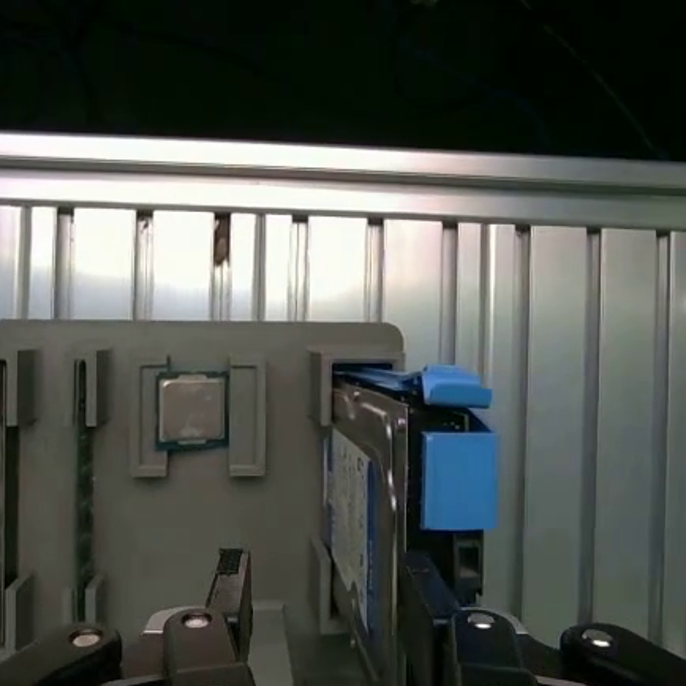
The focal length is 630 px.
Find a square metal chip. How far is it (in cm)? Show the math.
Pixel: (190, 397)
Endpoints: (192, 373), (192, 446)
Size in the image = 446 - 373 = 73 px
Real size ≈ 3.5 cm
Distance = focal length · real size / size in the image = 630 · 3.5 / 73 = 30.2 cm
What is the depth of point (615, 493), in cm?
33.5
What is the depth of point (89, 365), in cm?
28.7
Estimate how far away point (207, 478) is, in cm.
31.3
